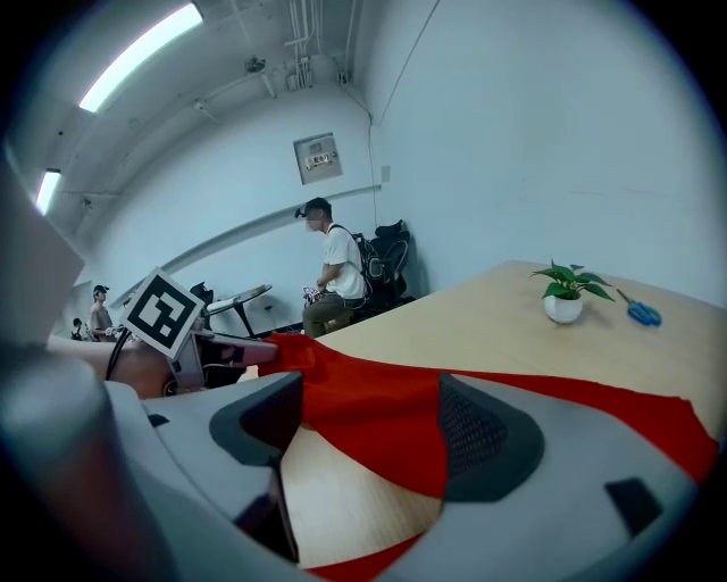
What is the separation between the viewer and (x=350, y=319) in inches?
73.34

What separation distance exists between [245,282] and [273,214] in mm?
892

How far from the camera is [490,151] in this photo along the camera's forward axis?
538 millimetres

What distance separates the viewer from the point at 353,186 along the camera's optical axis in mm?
1737

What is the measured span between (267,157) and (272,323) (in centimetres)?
201.6

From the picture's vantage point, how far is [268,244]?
1815 millimetres

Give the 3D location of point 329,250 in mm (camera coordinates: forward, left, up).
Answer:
(1221, 250, 286)

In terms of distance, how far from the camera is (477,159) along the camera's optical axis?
0.62 metres

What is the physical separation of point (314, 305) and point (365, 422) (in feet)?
4.01

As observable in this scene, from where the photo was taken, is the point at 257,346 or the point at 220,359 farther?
the point at 257,346

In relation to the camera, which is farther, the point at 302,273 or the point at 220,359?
the point at 302,273

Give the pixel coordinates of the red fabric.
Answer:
(577, 393)

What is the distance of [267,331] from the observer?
83.19 inches

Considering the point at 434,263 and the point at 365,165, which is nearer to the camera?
the point at 434,263

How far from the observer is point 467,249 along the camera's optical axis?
0.94 m

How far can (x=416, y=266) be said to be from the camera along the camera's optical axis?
5.685 ft

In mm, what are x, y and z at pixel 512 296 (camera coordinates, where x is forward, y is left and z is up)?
(294, -310, -13)

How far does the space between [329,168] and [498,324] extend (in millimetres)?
2068
